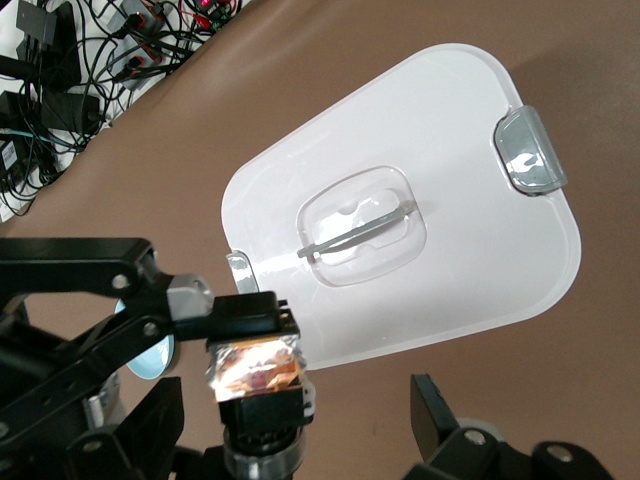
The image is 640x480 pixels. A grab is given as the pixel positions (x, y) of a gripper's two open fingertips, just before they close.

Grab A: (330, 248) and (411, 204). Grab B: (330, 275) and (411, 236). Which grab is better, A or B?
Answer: A

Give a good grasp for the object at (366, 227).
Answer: [[363, 214], [375, 243]]

